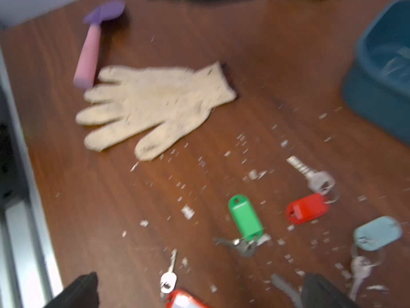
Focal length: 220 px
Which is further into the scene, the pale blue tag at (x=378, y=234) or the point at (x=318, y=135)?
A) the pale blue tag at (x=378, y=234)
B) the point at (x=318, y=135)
B)
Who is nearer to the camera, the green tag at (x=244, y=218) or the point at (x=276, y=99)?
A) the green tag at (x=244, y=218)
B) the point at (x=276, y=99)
A)
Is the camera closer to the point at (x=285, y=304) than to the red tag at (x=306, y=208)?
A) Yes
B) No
A)
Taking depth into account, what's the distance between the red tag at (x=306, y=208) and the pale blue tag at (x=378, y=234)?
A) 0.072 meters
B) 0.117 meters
A)
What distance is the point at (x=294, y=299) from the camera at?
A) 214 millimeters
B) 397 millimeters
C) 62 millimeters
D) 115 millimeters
A)
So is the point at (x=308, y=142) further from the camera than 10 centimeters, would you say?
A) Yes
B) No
A)
